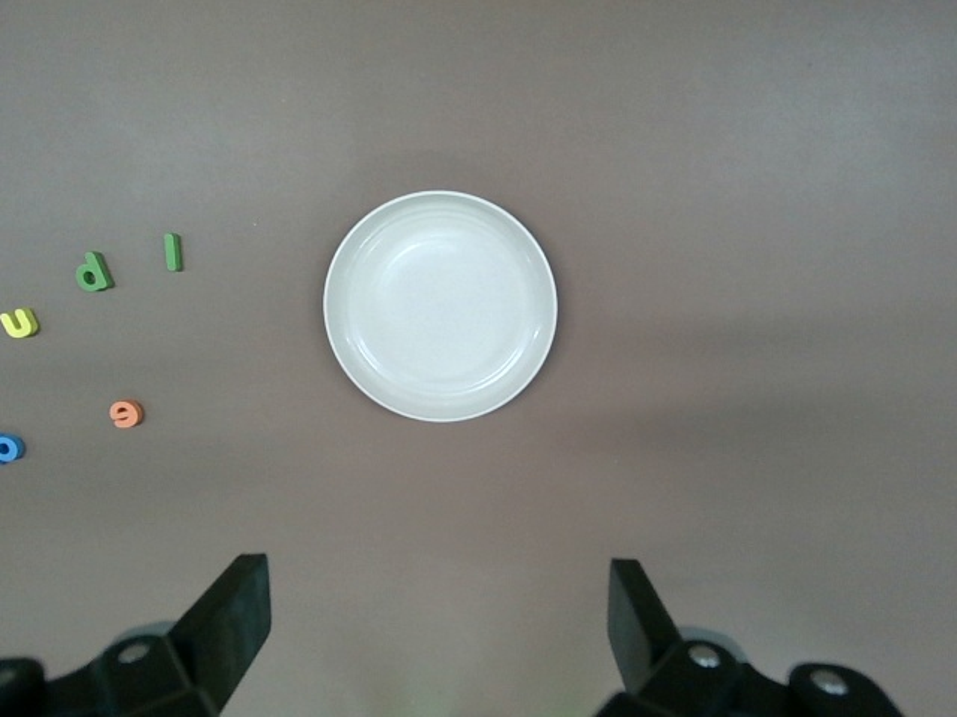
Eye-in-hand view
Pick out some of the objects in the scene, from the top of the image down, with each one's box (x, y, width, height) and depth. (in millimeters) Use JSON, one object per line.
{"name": "white plate", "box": [324, 191, 234, 230], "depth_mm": 513}
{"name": "green letter d", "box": [76, 252, 38, 39], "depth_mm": 510}
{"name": "yellow letter u", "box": [0, 308, 39, 31], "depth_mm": 510}
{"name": "blue letter o", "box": [0, 433, 25, 32], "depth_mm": 540}

